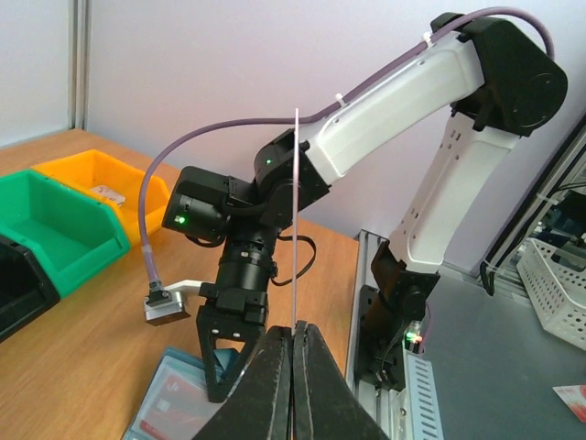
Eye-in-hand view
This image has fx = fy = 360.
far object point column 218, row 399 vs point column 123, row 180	Point column 123, row 180
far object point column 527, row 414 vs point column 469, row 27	Point column 527, row 414
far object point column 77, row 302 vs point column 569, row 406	Point column 569, row 406
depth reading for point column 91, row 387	0.36 m
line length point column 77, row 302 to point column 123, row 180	0.24 m
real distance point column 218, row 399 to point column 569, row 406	0.55 m
